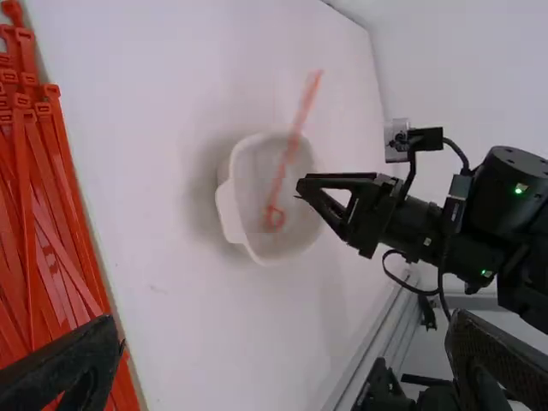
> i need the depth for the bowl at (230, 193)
about 12.7 inches
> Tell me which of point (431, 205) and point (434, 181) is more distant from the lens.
point (434, 181)
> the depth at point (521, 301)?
about 11.0 inches
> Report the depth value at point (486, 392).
about 3.2 inches
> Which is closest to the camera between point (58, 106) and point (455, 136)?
point (58, 106)
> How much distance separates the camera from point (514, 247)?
about 11.1 inches
